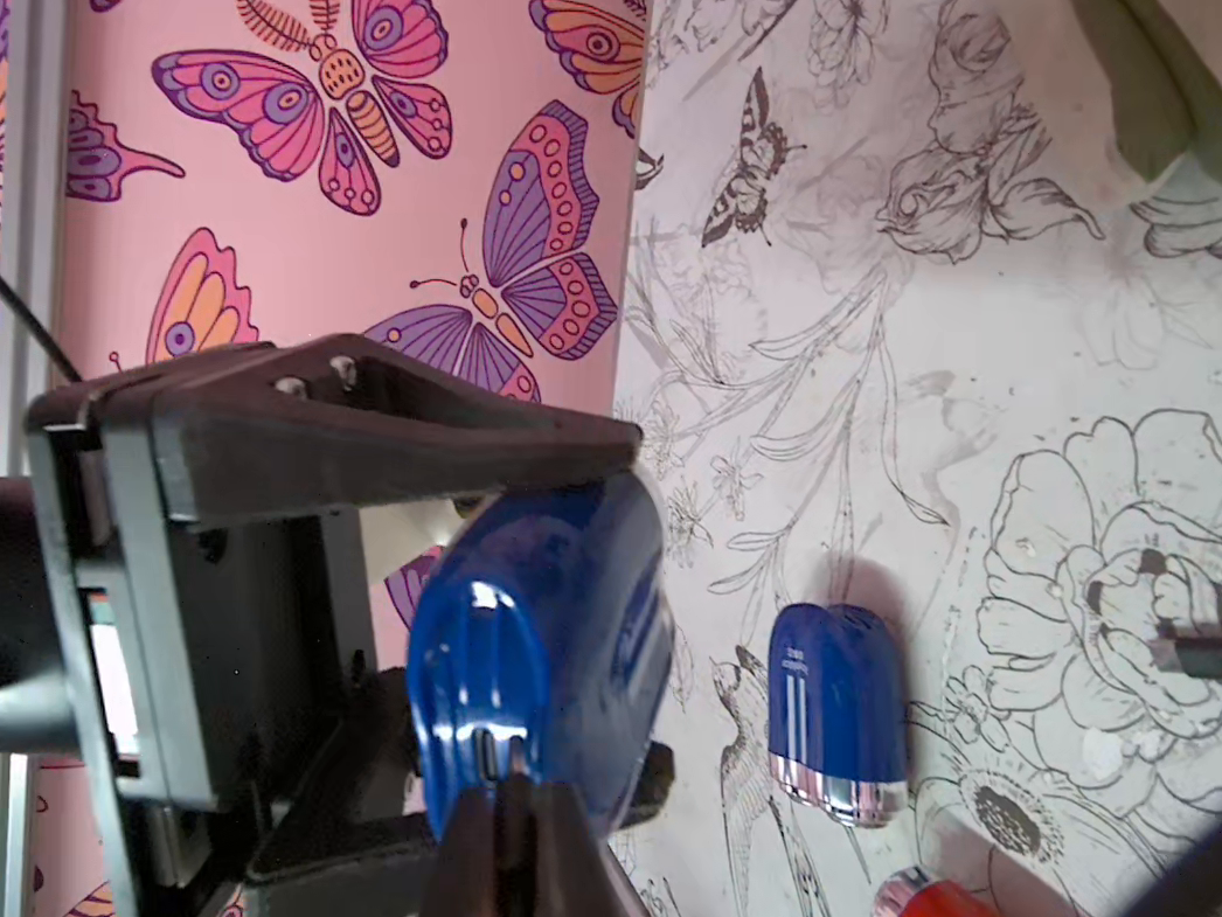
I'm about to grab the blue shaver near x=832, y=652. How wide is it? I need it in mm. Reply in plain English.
The blue shaver near x=832, y=652 is roughly 48 mm across.

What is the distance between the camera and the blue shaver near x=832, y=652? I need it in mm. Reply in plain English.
The z-distance from the camera to the blue shaver near x=832, y=652 is 292 mm.

